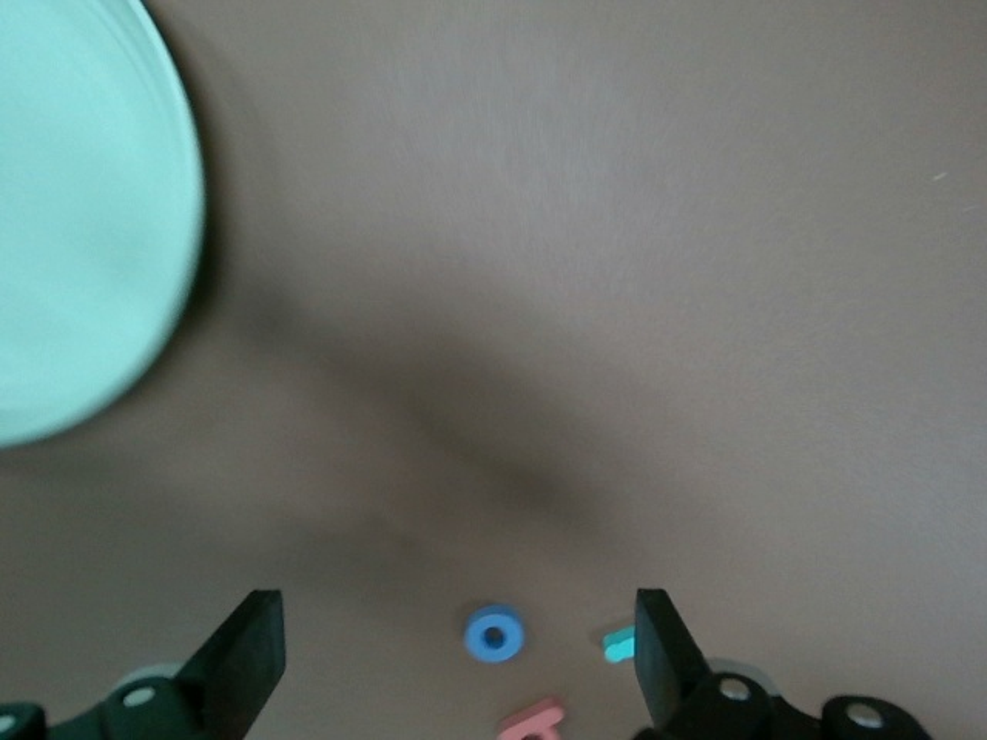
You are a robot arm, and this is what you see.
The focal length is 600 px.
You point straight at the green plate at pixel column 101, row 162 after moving 136 mm left and 136 mm up.
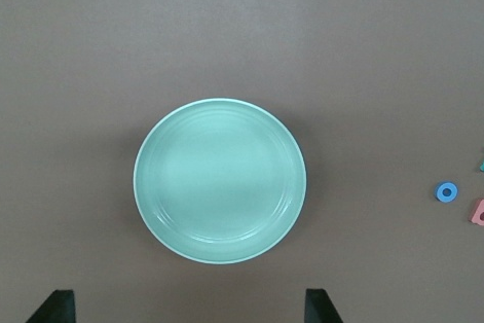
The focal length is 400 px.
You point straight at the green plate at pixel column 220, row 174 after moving 15 mm right and 4 mm up.
